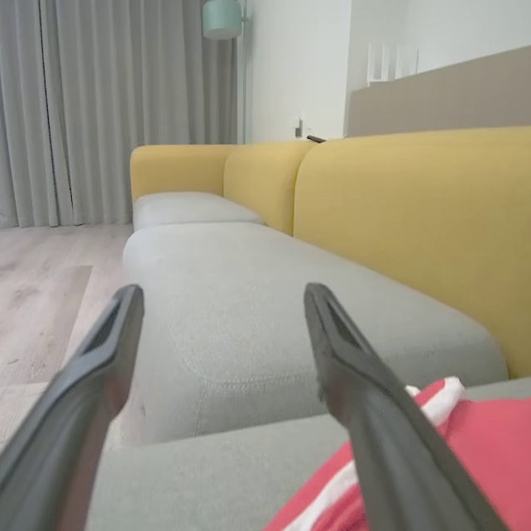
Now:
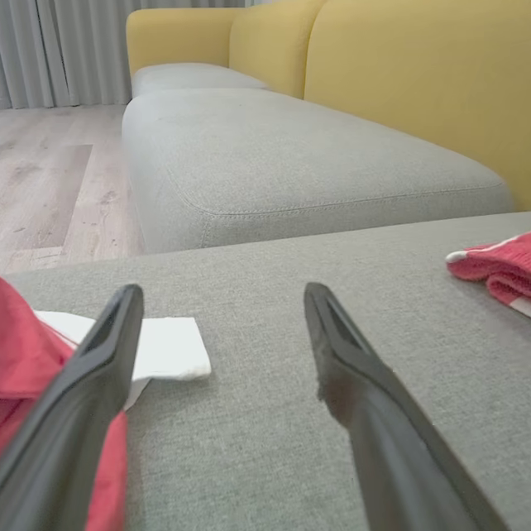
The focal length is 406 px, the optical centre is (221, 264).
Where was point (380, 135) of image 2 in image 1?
[368, 284]
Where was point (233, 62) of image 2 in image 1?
[227, 192]
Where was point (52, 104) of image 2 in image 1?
[57, 223]
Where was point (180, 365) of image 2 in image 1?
out of view
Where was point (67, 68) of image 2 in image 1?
[73, 191]
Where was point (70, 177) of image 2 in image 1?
[69, 301]
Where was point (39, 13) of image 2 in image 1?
[51, 145]
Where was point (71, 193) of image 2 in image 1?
[68, 320]
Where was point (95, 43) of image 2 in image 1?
[101, 170]
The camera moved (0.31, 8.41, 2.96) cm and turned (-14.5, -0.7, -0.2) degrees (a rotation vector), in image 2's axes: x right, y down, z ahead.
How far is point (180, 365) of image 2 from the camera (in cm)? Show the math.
In image 1: out of view, so can't triangulate
Depth ≈ 19.1 cm
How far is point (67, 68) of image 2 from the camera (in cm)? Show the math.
In image 1: (73, 191)
Lens distortion: small
Without the rotation = (73, 191) rotated by (14.5, 0.7, 0.2) degrees = (67, 77)
Parallax in y = 77 - 68 = 9 px, too small to triangulate
Depth ≈ 309.7 cm
